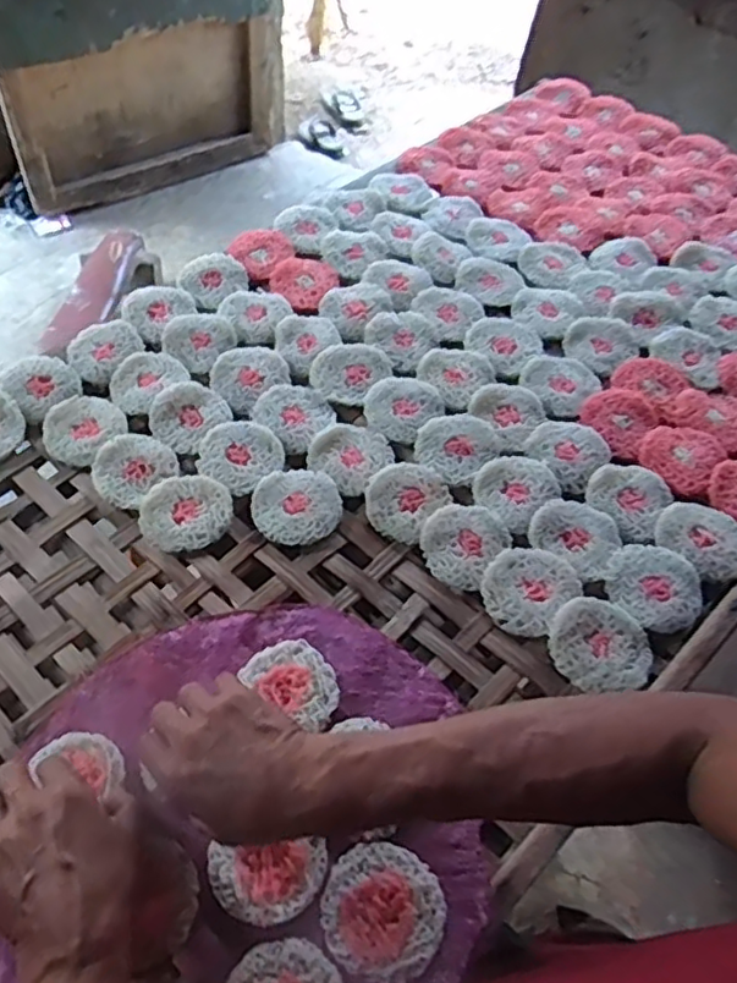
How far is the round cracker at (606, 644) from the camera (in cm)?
59.0
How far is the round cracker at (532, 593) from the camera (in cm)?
62.5
